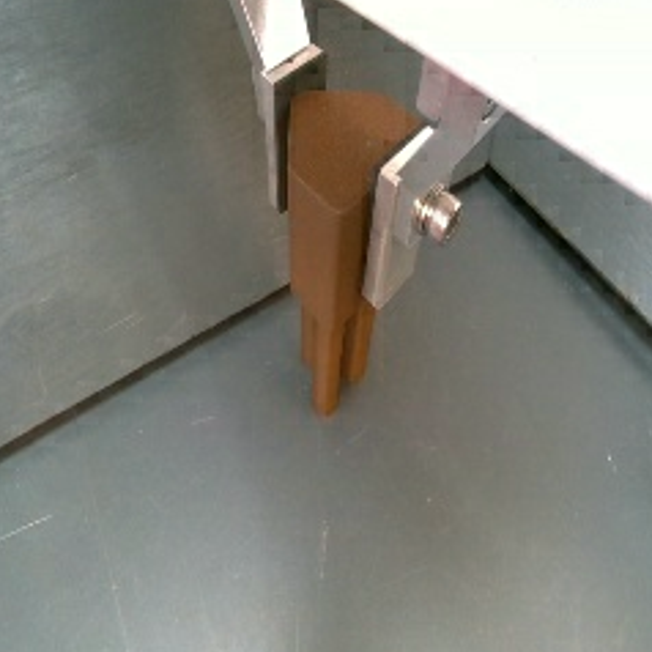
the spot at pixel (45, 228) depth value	17.3 centimetres
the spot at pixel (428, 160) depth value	11.0 centimetres
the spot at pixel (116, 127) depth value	18.0 centimetres
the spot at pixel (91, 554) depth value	16.4 centimetres
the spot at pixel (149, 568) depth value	16.3 centimetres
